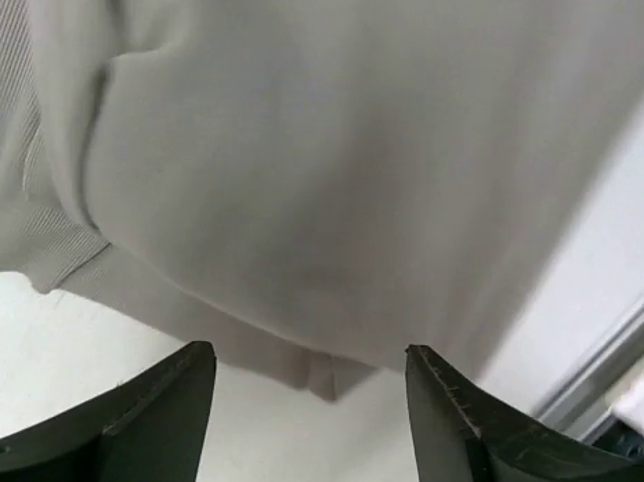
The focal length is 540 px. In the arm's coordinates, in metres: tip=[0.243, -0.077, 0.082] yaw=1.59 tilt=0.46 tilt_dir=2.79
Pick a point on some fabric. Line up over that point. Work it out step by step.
Fabric: pixel (314, 166)
Where the gripper would land: (282, 259)
Error right in the picture ≈ 0.013 m
Error up in the picture ≈ 0.037 m
Picture right, in the arm's axes = (cos(yaw), sin(yaw)) = (cos(1.59), sin(1.59)) = (-0.019, 1.000)
Picture up, in the arm's axes = (-sin(yaw), cos(yaw)) = (-1.000, -0.019)
Move = error right · picture right + error up · picture up = 0.013 · (-0.019, 1.000) + 0.037 · (-1.000, -0.019) = (-0.037, 0.012) m
Target = tip + move = (0.243, -0.077) + (-0.037, 0.012) = (0.206, -0.065) m
Length of the move = √((-0.037)² + 0.012²) = 0.039 m
Lined up before the move (within 0.02 m)? 0.039 ≥ 0.02, so no
